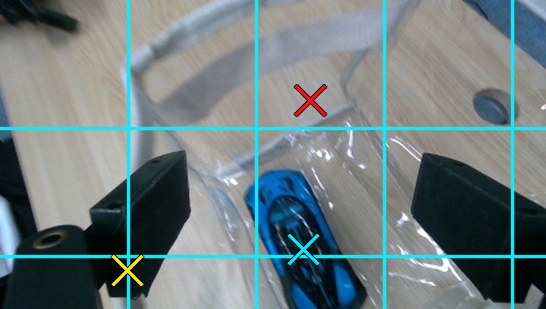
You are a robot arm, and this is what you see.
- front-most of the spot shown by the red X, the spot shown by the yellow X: the spot shown by the yellow X
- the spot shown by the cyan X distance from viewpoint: 255 millimetres
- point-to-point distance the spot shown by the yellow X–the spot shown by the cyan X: 209 millimetres
